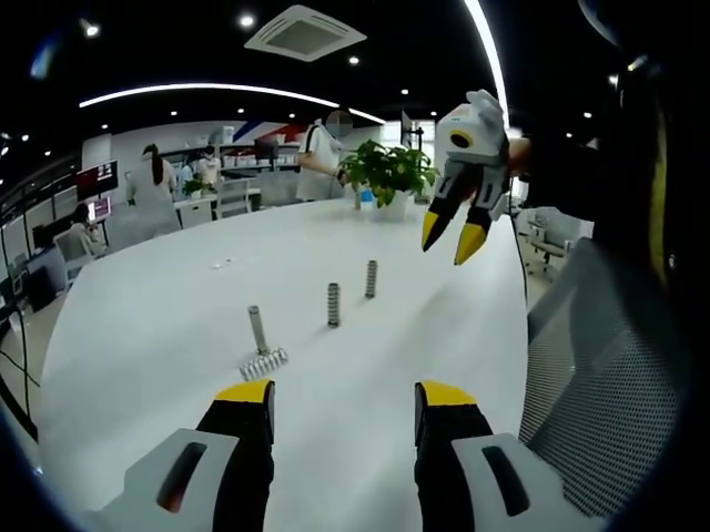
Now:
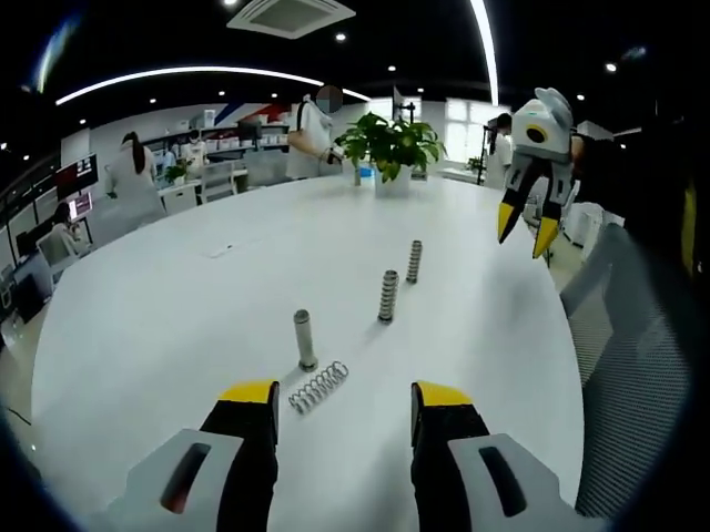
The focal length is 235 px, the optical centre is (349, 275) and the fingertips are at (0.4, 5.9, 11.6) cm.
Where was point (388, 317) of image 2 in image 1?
[335, 322]
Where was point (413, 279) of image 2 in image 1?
[371, 294]
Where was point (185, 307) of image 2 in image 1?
[188, 304]
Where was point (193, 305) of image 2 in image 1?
[194, 303]
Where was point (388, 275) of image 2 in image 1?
[331, 286]
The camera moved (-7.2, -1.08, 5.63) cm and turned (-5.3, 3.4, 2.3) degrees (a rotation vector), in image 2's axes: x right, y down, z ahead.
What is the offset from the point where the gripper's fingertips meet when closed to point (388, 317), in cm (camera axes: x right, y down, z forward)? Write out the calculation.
Same point in image 1: (335, 322)
Lens distortion: small
Corrected for the turn = (335, 322) rotated by (5.3, -3.4, -2.3) degrees = (323, 301)
Disparity in x = 323 - 388 = -65 px
Pixels from centre = 323 - 349 = -26 px
Depth = (focal length · move right - pixels from centre · move ahead) / disparity = (235 · (-7.2) - (-26) · 5.63) / (-65) = (-1692 - (-146.38)) / (-65) = -1545.62 / (-65) = 23.8 cm
Right of the camera ≈ 4.0 cm
Down from the camera ≈ 4.4 cm
From the fingertips = (right, down, depth) - fingertips = (4.0, 4.4, 23.8) - (0.4, 5.9, 11.6) = (3.6, -1.5, 12.2) cm
Between the fingers? no
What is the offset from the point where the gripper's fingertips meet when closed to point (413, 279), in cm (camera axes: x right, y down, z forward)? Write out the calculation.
Same point in image 1: (371, 294)
Lens distortion: small
Corrected for the turn = (371, 294) rotated by (5.3, -3.4, -2.3) degrees = (357, 272)
Disparity in x = 357 - 413 = -56 px
Pixels from centre = 357 - 349 = 8 px
Depth = (focal length · move right - pixels from centre · move ahead) / disparity = (235 · (-7.2) - 8 · 5.63) / (-56) = (-1692 - 45.04) / (-56) = -1737.04 / (-56) = 31.0 cm
Right of the camera ≈ 8.6 cm
Down from the camera ≈ 0.7 cm
From the fingertips = (right, down, depth) - fingertips = (8.6, 0.7, 31.0) - (0.4, 5.9, 11.6) = (8.2, -5.2, 19.4) cm
Between the fingers? no
